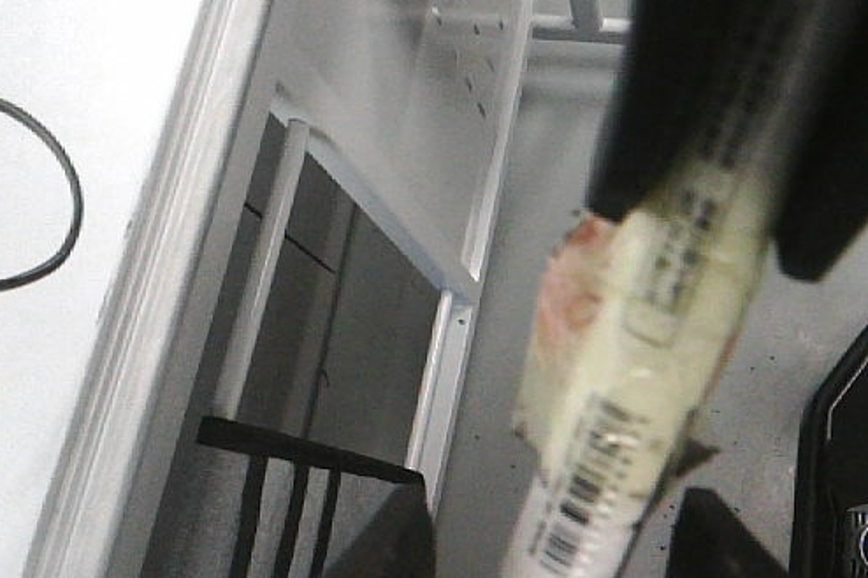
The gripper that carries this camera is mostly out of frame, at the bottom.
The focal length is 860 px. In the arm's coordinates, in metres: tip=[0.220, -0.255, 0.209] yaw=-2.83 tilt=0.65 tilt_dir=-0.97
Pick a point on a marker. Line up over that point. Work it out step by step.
Marker: pixel (607, 445)
Spot straight below the gripper: (549, 550)
Offset right in the image ≈ 0.011 m
Offset up in the image ≈ 0.011 m
Image right, in the arm's axes = (cos(yaw), sin(yaw)) = (cos(-2.83), sin(-2.83)) = (-0.952, -0.307)
Image up, in the arm's axes = (-sin(yaw), cos(yaw)) = (0.307, -0.952)
Move = offset right × image right + offset up × image up = 0.011 × (-0.952, -0.307) + 0.011 × (0.307, -0.952) = (-0.007, -0.014) m
Goal = tip + move = (0.220, -0.255) + (-0.007, -0.014) = (0.213, -0.269) m
Length of the move = √((-0.007)² + (-0.014)²) = 0.016 m
Already lined up (within 0.02 m)? 0.016 < 0.02, so yes
